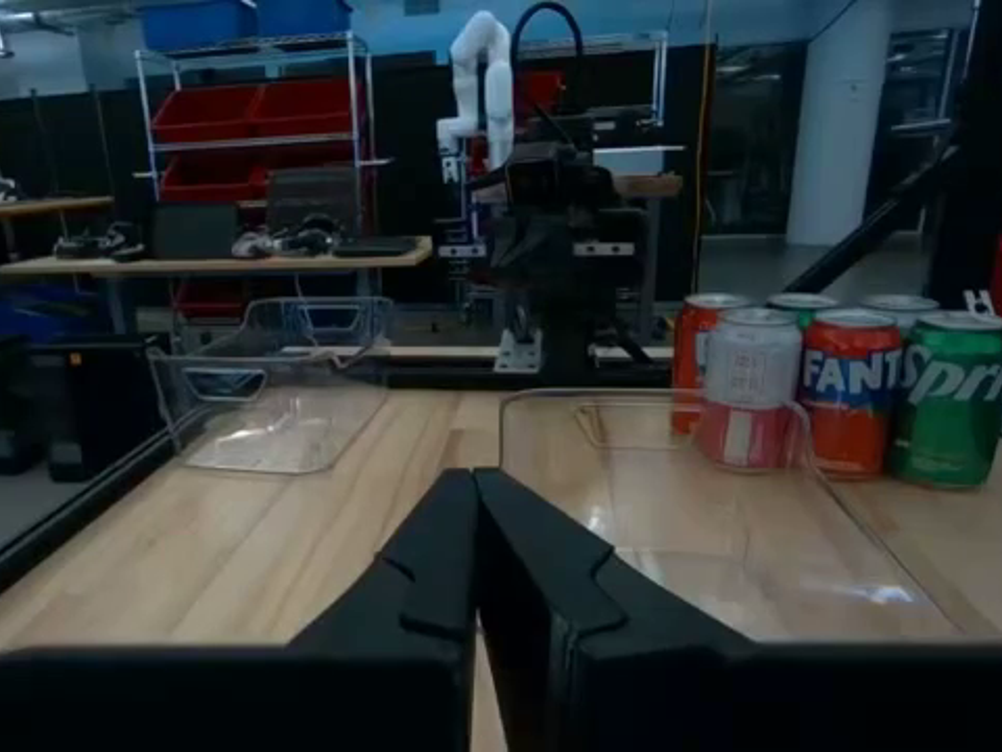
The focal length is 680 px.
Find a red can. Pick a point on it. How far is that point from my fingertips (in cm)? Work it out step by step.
Where the fingertips would meet: pixel (466, 501), depth ≈ 11.0 cm
Red can: pixel (850, 343), depth ≈ 48.2 cm
Forward = object depth - fingertip depth = 48.2 - 11.0 = 37.2 cm
Right of the fingertips ≈ 31.1 cm
Down from the fingertips ≈ -4.8 cm
Distance = √(forward² + right² + down²) = √(37.2² + 31.1² + (-4.8)²) = 48.7 cm
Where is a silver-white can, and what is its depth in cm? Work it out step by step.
Location: (754, 356)
Edge pixels: (748, 408), (759, 308)
Span in pixels = √((759 - 748)² + (408 - 308)²) = 101 px
Actual span ≈ 7.9 cm
Depth = focal length · actual span / span in pixels = 680 · 7.9 / 101 = 53.2 cm
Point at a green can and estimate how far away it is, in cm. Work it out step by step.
Location: (963, 347)
Edge pixels: (935, 486), (968, 314)
Span in pixels = √((968 - 935)² + (486 - 314)²) = 175 px
Actual span ≈ 12.6 cm
Depth = focal length · actual span / span in pixels = 680 · 12.6 / 175 = 49.0 cm
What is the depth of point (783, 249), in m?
4.285
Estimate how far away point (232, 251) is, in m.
2.786
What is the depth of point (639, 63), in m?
3.901
